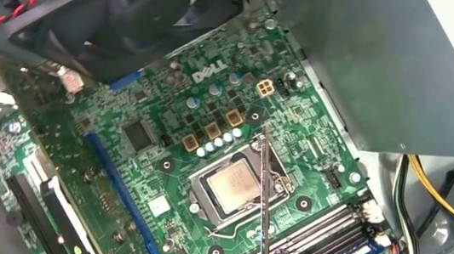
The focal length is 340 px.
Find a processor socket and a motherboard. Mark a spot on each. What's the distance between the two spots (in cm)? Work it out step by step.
Processor socket: at (225, 189), depth ≈ 24.6 cm
Motherboard: at (127, 182), depth ≈ 25.0 cm
Gap across the image ≈ 7.3 cm
Depth gap = 25.0 − 24.6 = 0.4 cm
Distance = √(gap across the image² + depth gap²) = √(7.3² + 0.4²) = 7.3 cm
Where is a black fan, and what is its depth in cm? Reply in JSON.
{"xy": [121, 8], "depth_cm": 13.9}
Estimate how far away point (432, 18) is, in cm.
11.6
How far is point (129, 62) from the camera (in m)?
0.192
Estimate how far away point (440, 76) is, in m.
0.128
